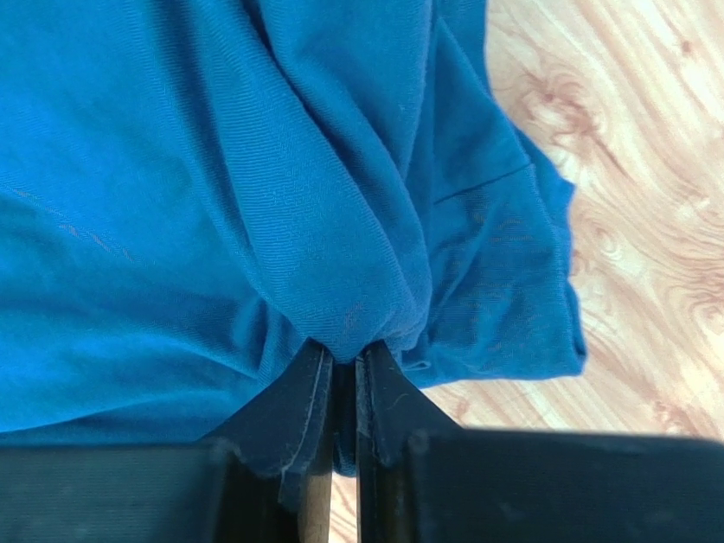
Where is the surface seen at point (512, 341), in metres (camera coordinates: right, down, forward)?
(0.053, 0.025, 0.200)

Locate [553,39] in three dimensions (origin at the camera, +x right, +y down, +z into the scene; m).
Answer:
(0.070, -0.085, 0.208)

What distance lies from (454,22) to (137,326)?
5.50 inches

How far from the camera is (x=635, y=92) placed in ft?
0.72

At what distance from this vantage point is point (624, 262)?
0.785ft

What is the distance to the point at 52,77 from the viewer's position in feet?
0.47

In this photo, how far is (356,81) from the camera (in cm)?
14.5

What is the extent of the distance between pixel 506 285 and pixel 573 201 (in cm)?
5.7

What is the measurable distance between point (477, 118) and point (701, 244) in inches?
5.24

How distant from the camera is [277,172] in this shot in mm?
134

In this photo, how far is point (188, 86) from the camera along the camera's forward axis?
0.480ft

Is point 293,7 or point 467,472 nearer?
point 467,472

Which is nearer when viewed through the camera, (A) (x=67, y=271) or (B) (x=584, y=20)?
(A) (x=67, y=271)

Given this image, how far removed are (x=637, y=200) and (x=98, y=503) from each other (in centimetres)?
24.3

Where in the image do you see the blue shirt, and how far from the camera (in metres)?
[122, 166], 0.153 metres

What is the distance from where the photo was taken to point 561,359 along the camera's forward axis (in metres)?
0.20

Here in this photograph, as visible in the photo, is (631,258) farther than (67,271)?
Yes

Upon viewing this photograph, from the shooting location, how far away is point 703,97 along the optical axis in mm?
228
